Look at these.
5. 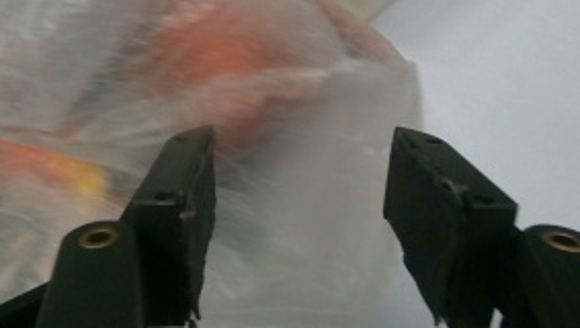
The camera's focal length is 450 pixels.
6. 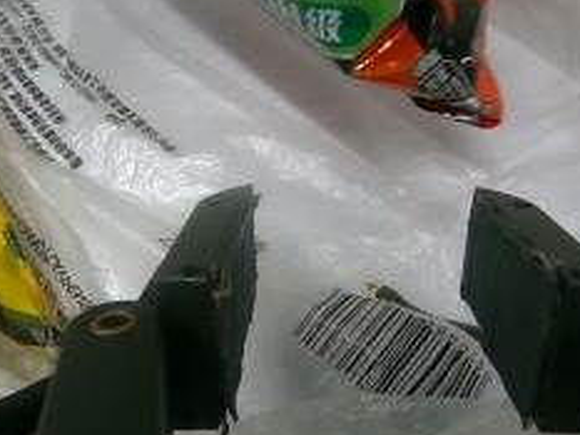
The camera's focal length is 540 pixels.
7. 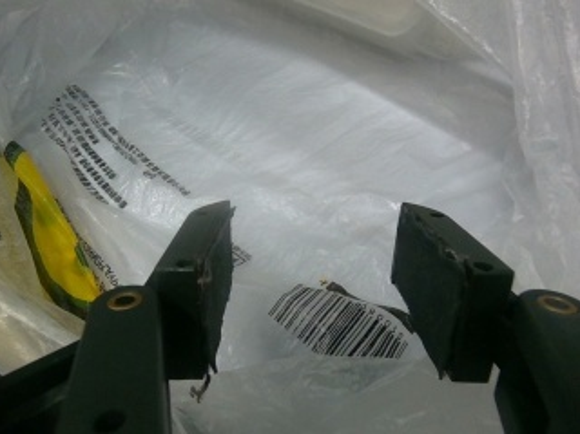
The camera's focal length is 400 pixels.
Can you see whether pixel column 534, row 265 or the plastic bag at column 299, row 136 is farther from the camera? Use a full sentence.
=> Of pixel column 534, row 265 and the plastic bag at column 299, row 136, the camera is farther from the plastic bag at column 299, row 136.
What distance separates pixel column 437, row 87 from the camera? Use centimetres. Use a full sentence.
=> The distance between the lens and pixel column 437, row 87 is 20.1 centimetres.
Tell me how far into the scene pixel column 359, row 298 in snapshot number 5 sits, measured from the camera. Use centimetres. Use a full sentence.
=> Pixel column 359, row 298 in snapshot number 5 has a depth from the camera of 20.1 centimetres.
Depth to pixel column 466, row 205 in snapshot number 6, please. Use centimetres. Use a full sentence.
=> From the lens, pixel column 466, row 205 in snapshot number 6 is about 13.6 centimetres away.
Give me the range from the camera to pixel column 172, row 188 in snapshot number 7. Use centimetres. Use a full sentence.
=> From where the picture was taken, pixel column 172, row 188 in snapshot number 7 is about 16.4 centimetres away.
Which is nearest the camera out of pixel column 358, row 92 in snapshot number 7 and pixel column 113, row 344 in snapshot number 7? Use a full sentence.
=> Of pixel column 358, row 92 in snapshot number 7 and pixel column 113, row 344 in snapshot number 7, the camera is closer to pixel column 113, row 344 in snapshot number 7.
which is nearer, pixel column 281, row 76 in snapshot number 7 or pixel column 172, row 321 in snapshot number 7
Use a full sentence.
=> Depth-wise, of pixel column 281, row 76 in snapshot number 7 and pixel column 172, row 321 in snapshot number 7, the nearer is pixel column 172, row 321 in snapshot number 7.
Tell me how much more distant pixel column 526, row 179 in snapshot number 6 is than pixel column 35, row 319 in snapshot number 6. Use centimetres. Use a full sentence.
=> With pixel column 35, row 319 in snapshot number 6 set to zero depth, pixel column 526, row 179 in snapshot number 6 sits at 2.6 centimetres.
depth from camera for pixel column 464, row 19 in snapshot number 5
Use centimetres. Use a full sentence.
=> Pixel column 464, row 19 in snapshot number 5 is at a depth of 31.1 centimetres.
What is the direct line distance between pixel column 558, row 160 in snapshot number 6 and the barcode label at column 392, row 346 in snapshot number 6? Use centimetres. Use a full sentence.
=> The direct distance between pixel column 558, row 160 in snapshot number 6 and the barcode label at column 392, row 346 in snapshot number 6 works out to 7.7 centimetres.
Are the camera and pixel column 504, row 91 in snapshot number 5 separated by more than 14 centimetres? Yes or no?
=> Yes
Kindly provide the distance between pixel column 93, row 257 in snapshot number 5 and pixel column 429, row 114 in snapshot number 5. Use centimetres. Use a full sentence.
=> Going straight from pixel column 93, row 257 in snapshot number 5 to pixel column 429, row 114 in snapshot number 5 covers 23.2 centimetres.
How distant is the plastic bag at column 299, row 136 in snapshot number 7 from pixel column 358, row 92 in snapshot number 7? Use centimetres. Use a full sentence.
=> A string stretched from pixel column 358, row 92 in snapshot number 7 to the plastic bag at column 299, row 136 in snapshot number 7 would measure 4.3 centimetres.
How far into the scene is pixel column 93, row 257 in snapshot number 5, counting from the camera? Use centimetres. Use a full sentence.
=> The distance from the camera to pixel column 93, row 257 in snapshot number 5 comes out to 6.6 centimetres.
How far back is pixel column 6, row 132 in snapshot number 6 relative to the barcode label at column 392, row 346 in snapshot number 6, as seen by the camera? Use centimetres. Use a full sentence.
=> Along the viewing axis, pixel column 6, row 132 in snapshot number 6 lies beyond the barcode label at column 392, row 346 in snapshot number 6 by 4.9 centimetres.
